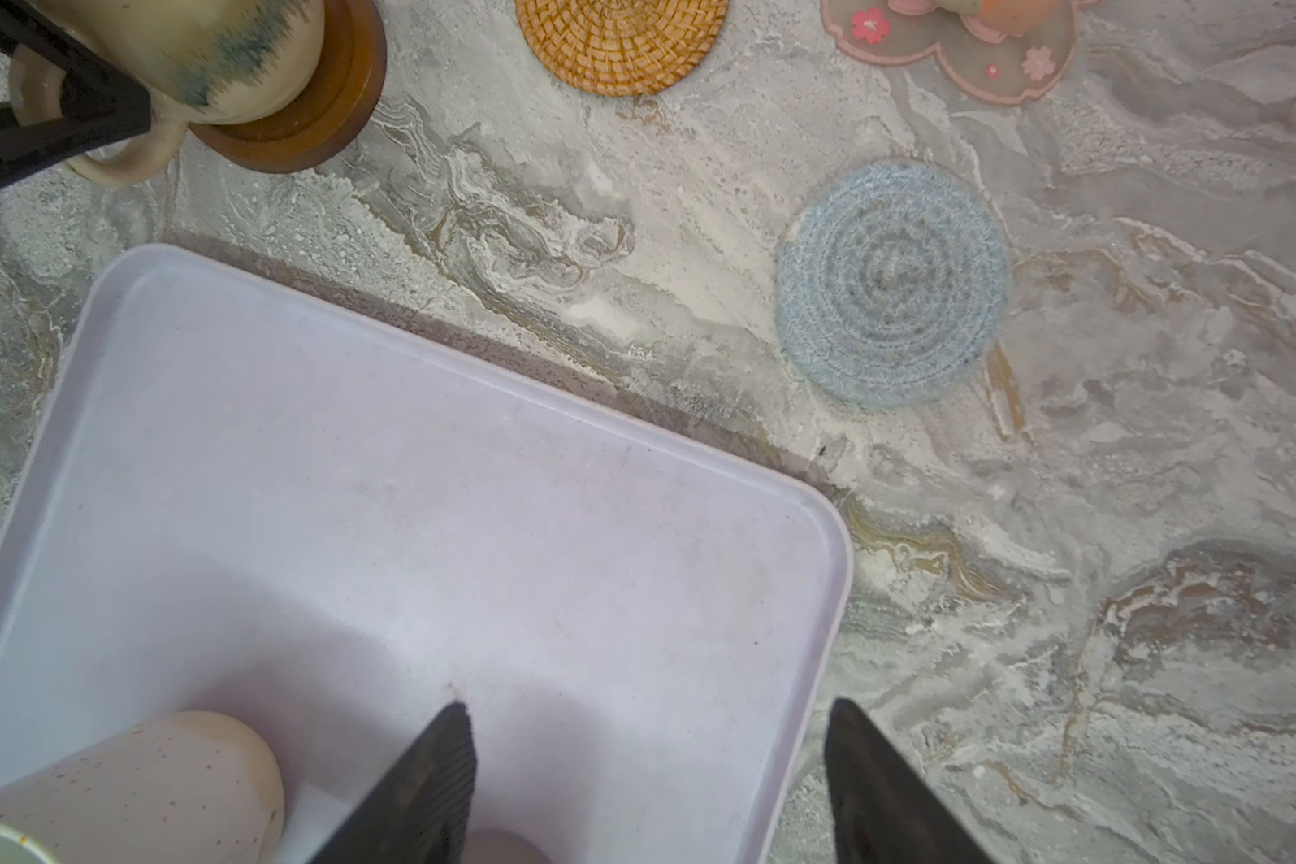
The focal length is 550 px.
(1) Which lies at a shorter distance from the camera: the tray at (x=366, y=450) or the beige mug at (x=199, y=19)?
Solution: the beige mug
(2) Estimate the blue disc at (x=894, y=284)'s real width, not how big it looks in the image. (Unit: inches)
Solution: 4.1 in
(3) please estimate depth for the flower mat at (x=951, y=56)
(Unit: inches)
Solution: 10.4 in
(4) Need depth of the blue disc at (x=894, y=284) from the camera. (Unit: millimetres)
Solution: 253 mm
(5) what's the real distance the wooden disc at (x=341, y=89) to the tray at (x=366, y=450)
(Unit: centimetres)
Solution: 16.6 cm
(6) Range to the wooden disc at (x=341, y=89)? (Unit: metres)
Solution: 0.269 m
